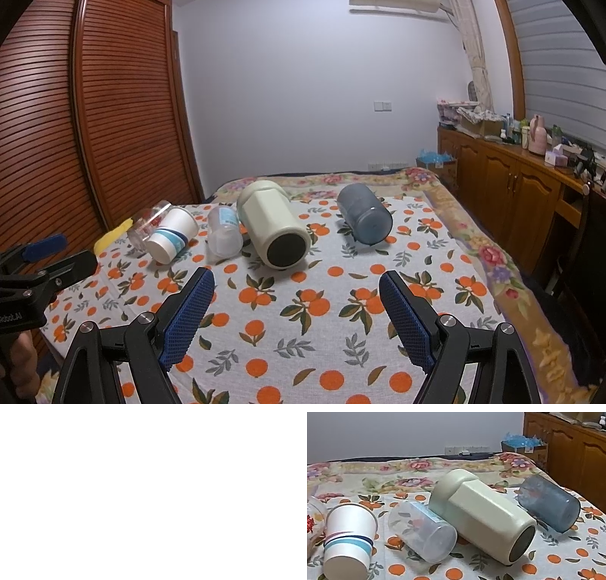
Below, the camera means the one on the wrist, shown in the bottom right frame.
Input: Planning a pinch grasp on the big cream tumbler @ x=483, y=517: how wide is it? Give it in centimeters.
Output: Width-wise, the big cream tumbler @ x=483, y=517 comes in at 7.5 centimeters.
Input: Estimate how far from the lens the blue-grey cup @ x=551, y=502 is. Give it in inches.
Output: The blue-grey cup @ x=551, y=502 appears at a camera distance of 15.8 inches.
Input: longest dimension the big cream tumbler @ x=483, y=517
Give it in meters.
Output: In real life, the big cream tumbler @ x=483, y=517 is about 0.150 meters long.
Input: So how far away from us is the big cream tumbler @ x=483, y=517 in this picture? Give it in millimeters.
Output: From where the picture was taken, the big cream tumbler @ x=483, y=517 is about 326 millimeters away.
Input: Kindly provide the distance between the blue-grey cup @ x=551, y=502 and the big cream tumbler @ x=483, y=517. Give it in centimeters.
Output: In the real scene, the blue-grey cup @ x=551, y=502 and the big cream tumbler @ x=483, y=517 are separated by 15.2 centimeters, point to point.
